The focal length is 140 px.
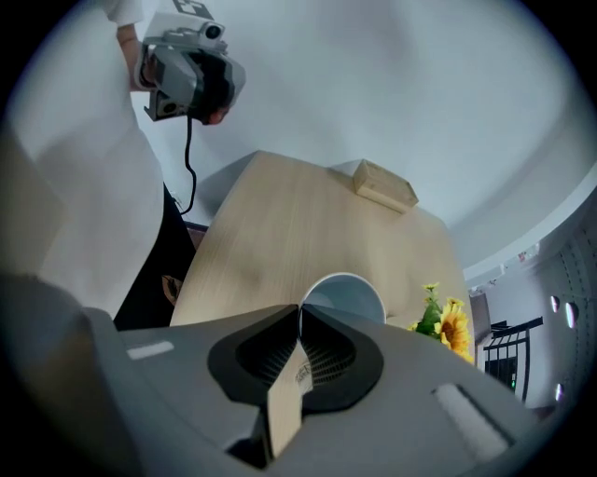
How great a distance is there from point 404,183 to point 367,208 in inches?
8.11

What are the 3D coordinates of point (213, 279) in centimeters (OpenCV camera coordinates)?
(-15.7, 7.6, 22.7)

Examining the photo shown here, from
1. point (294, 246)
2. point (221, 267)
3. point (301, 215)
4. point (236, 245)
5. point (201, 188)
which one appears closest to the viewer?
point (221, 267)

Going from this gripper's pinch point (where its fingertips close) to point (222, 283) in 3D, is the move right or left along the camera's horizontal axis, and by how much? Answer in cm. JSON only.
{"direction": "left", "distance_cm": 13.2}

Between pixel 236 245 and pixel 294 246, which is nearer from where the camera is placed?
pixel 236 245

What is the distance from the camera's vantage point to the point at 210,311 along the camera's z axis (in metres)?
0.200

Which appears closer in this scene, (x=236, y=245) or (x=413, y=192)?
(x=236, y=245)

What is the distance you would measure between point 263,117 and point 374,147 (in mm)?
385

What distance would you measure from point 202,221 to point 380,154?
106.2 cm

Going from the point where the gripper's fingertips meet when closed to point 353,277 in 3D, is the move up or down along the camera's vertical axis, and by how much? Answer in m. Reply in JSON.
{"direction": "up", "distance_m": 0.019}

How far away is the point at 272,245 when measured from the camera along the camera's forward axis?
0.290 m

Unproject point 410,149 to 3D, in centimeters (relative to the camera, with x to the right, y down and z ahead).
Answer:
(39.1, -31.1, 37.0)

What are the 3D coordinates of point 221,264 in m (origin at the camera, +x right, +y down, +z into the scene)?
(-0.148, 0.051, 0.245)

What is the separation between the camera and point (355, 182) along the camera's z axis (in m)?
0.464

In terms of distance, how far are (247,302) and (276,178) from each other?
13.38 inches

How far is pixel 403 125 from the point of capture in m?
0.317

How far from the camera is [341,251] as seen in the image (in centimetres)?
32.2

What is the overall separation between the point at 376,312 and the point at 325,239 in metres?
0.225

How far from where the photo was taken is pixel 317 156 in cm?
46.5

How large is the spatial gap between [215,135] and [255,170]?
253 mm

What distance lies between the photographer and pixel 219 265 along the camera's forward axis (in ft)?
0.797

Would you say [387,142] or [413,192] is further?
[413,192]

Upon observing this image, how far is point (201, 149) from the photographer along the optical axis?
459 millimetres

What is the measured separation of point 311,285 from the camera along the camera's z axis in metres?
0.265

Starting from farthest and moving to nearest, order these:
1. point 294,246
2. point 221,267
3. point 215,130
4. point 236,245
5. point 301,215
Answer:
1. point 215,130
2. point 301,215
3. point 294,246
4. point 236,245
5. point 221,267

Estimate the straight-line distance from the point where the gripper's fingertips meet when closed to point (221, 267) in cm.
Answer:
19.4

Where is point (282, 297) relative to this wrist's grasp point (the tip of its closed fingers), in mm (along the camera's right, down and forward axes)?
(-25, 56, 135)
